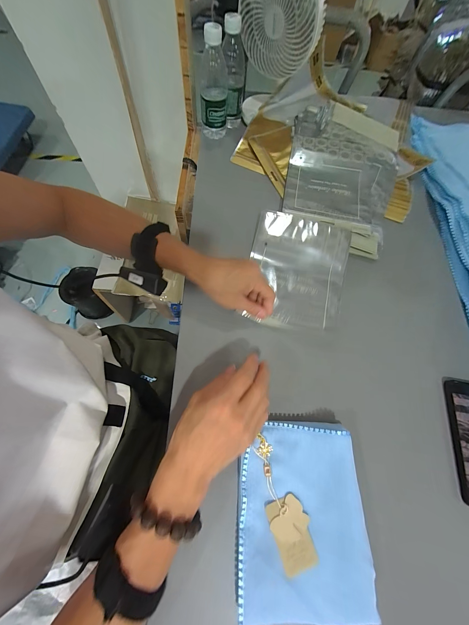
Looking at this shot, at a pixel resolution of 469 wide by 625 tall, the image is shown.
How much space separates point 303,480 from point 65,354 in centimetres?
35.3

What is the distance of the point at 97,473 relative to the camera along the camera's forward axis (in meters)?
0.349

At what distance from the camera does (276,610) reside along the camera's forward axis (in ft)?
0.808

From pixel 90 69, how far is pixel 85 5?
9.0 centimetres

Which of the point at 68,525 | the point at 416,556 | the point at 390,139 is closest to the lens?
the point at 68,525

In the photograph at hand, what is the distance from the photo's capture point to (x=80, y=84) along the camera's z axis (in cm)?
50.7

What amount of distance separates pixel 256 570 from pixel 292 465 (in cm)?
11.0

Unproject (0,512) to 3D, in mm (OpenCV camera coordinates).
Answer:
(-239, 204, 237)

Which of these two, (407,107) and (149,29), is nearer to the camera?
(149,29)

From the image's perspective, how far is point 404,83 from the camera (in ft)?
2.619

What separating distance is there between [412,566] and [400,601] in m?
0.048

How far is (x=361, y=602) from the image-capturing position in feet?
0.799

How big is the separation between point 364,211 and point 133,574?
0.625 meters

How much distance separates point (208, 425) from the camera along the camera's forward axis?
0.790 ft

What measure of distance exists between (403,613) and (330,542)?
0.705 feet

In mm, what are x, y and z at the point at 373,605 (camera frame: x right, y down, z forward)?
(144, 304, 242)

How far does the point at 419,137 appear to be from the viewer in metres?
0.587

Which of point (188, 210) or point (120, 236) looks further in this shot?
point (188, 210)

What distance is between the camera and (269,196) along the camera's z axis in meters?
0.520

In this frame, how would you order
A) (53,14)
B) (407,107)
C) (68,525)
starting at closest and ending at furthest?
(68,525), (53,14), (407,107)

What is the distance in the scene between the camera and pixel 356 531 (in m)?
0.267

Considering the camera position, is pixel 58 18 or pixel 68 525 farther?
pixel 58 18

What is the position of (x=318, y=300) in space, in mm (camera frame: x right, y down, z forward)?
(150, -21, 415)
